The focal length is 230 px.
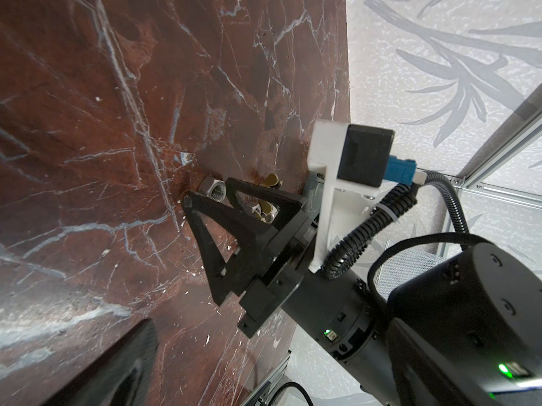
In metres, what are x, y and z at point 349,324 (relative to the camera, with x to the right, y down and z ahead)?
(0.052, 0.076, 0.150)

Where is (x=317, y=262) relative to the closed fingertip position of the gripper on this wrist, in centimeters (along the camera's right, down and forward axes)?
(2.9, -1.4, 5.1)

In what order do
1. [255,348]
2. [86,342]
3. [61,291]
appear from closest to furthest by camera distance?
[61,291]
[86,342]
[255,348]

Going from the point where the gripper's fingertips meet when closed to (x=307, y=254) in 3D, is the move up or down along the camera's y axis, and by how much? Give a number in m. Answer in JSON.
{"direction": "up", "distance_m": 0.019}

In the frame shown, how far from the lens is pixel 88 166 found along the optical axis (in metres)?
0.121

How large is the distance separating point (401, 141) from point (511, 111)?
0.845ft

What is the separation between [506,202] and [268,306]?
3.216 ft

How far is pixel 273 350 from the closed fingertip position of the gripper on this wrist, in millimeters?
592

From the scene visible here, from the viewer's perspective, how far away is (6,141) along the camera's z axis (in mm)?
93

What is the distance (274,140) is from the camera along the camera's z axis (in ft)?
0.962

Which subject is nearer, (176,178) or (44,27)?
(44,27)

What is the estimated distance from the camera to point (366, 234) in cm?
12.8

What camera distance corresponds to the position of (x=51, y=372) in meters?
0.133

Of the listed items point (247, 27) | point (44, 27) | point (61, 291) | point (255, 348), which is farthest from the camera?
point (255, 348)

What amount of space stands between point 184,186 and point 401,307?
169 mm

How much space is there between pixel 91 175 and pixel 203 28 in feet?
0.382

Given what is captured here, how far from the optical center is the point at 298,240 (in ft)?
0.505

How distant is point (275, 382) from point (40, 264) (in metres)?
0.783

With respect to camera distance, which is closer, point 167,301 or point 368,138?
point 368,138

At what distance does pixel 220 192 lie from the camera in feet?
0.682

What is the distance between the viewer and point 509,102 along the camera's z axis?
18.81 inches

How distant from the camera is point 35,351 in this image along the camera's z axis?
12.3 cm

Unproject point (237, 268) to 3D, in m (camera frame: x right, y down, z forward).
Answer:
(-0.022, 0.040, 0.149)

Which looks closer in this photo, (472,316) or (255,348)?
(472,316)

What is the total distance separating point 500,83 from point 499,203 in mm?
473

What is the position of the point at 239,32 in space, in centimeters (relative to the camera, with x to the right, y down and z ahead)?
(-2.6, -13.3, 18.9)

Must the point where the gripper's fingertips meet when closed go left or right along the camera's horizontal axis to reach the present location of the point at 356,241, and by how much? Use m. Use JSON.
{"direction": "right", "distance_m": 0.048}
